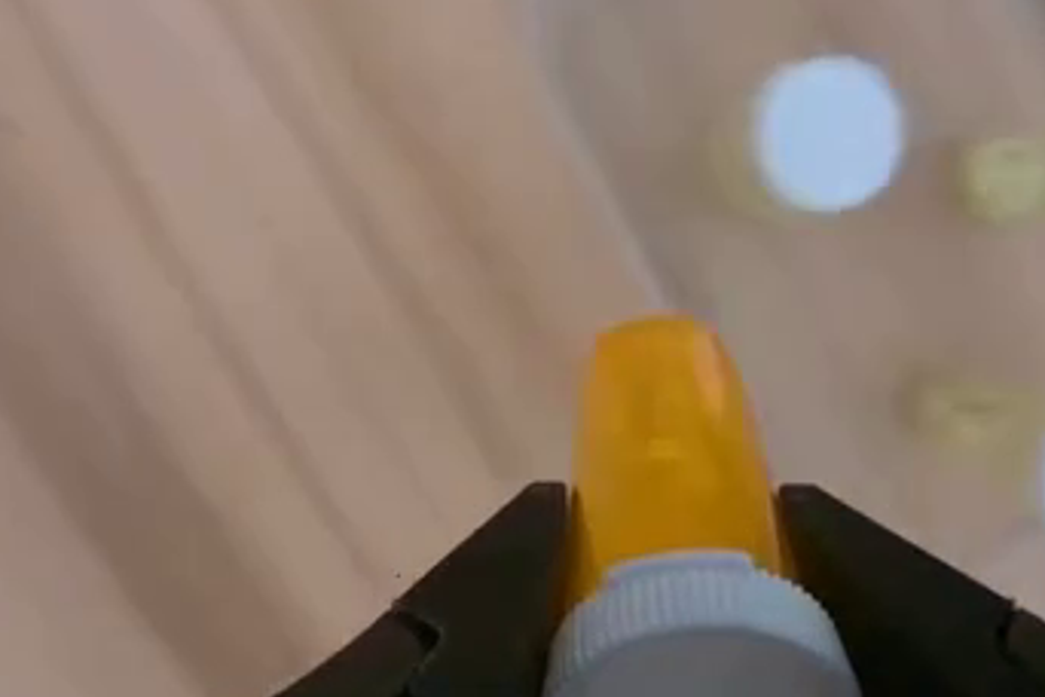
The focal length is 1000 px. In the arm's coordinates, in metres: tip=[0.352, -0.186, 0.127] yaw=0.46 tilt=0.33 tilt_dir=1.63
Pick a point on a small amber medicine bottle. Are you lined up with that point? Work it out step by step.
Small amber medicine bottle: pixel (667, 435)
Going straight down, the gripper lands at: (685, 516)
Gap right in the picture ~ -0.003 m
Gap up in the picture ~ 0.010 m
Picture right, in the arm's axes = (cos(yaw), sin(yaw)) = (cos(0.46), sin(0.46)) = (0.896, 0.444)
Picture up, in the arm's axes = (-sin(yaw), cos(yaw)) = (-0.444, 0.896)
Move = gap right * picture right + gap up * picture up = -0.003 * (0.896, 0.444) + 0.010 * (-0.444, 0.896) = (-0.007, 0.008) m
New position = tip + move = (0.352, -0.186) + (-0.007, 0.008) = (0.345, -0.178) m
Length of the move = sqrt((-0.007)**2 + 0.008**2) = 0.011 m
Lined up (within 0.02 m)? 0.011 < 0.02, so yes
